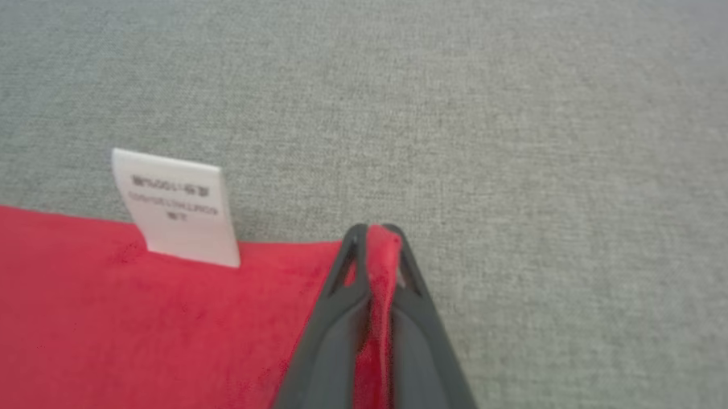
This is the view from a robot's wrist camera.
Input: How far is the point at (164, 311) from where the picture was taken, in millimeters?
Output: 97
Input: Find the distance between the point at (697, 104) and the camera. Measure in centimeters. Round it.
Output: 14
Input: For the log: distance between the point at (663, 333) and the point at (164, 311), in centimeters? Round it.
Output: 13
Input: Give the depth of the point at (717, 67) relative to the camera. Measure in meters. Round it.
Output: 0.15
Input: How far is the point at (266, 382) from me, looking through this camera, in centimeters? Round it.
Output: 9
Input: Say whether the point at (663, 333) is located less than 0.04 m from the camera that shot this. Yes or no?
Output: No
